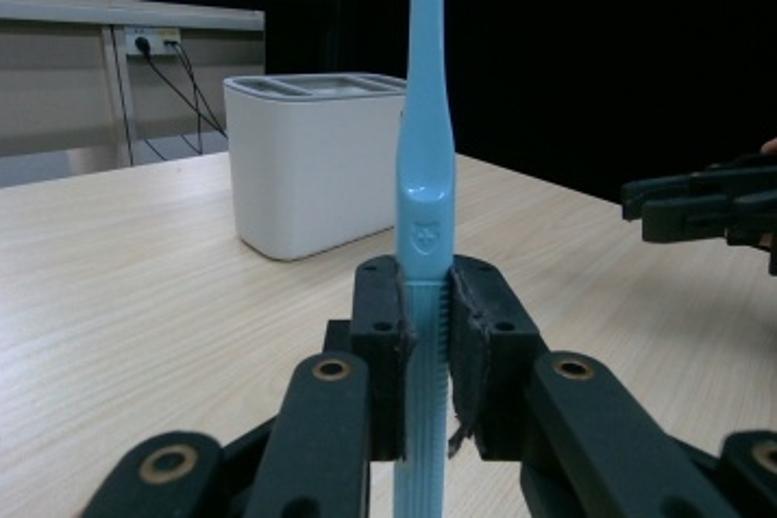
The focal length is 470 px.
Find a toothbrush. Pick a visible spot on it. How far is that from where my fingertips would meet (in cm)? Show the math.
Where the fingertips would meet: at (425, 292), depth ≈ 11.4 cm
Toothbrush: at (425, 220), depth ≈ 8.7 cm
Ahead = object depth − fingertip depth = 8.7 − 11.4 = -2.7 cm
Right of the fingertips ≈ -0.2 cm
Down from the fingertips ≈ -1.5 cm
Distance = √(ahead² + right² + down²) = √((-2.7)² + (-0.2)² + (-1.5)²) = 3.1 cm
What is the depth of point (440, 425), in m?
0.098
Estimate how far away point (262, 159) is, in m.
0.296
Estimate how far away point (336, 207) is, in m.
0.335
